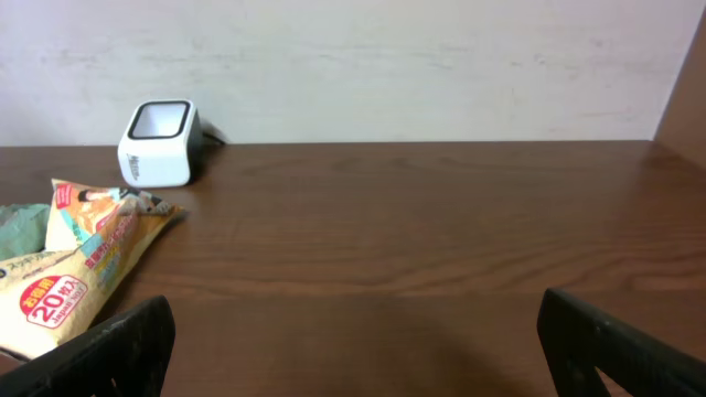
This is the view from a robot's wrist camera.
### Check whether the surface at column 38, row 260 lies at a greater depth than the surface at column 57, row 185. Yes or no?
no

### What's the distance from my viewpoint to the surface at column 587, row 285, in cm? Use a full sentence.
Along the camera's viewing axis, the surface at column 587, row 285 is 32.8 cm out.

### Where along the depth axis is the surface at column 607, row 199, counting from the camera, in cm? Use a full sentence.
The distance between the lens and the surface at column 607, row 199 is 45.7 cm.

### Given the surface at column 305, row 162 and the surface at column 299, row 261, return the one farther from the camera. Use a full sentence.
Of the surface at column 305, row 162 and the surface at column 299, row 261, the more remote from the camera is the surface at column 305, row 162.

### Give an estimate of the distance between the surface at column 57, row 185 and the surface at column 587, row 285. Answer in cm. Use a full sentence.
The distance from the surface at column 57, row 185 to the surface at column 587, row 285 is 53.6 cm.

### Give me the depth of the surface at column 134, row 323. Answer in cm. Use a full sentence.
The distance from the camera to the surface at column 134, row 323 is 7.9 cm.

### How much distance lies between the surface at column 299, row 261 and the surface at column 134, row 323, point to point, in cm? Use a full sentence.
The Euclidean distance from the surface at column 299, row 261 to the surface at column 134, row 323 measures 28.2 cm.

